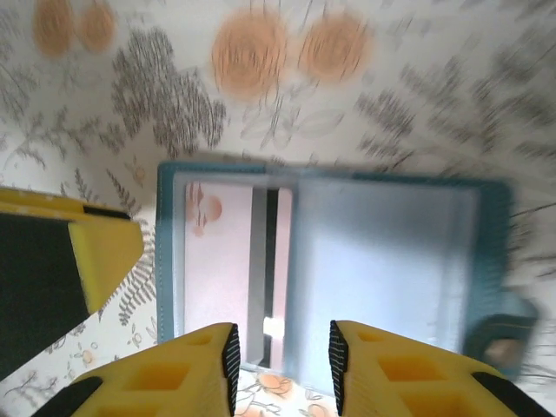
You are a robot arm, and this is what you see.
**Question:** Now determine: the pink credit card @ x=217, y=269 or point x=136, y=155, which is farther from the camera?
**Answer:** point x=136, y=155

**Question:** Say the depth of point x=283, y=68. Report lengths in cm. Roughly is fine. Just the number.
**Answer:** 15

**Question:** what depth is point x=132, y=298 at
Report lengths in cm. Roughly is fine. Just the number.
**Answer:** 21

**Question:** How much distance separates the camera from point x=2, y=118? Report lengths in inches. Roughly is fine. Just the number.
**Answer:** 10

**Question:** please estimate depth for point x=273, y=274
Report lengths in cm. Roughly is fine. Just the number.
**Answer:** 15

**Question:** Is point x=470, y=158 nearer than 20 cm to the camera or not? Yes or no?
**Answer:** Yes.

